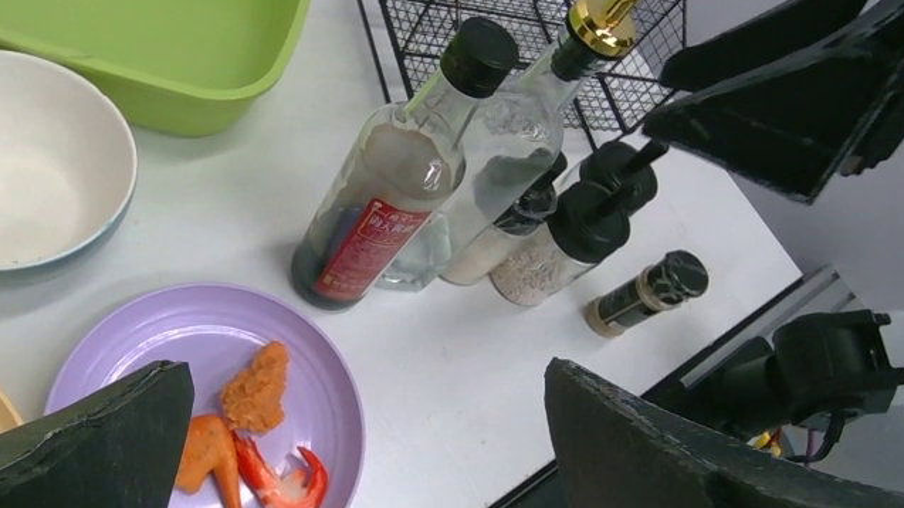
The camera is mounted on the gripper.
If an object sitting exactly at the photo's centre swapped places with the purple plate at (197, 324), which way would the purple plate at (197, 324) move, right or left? right
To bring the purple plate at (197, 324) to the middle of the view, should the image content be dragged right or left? right
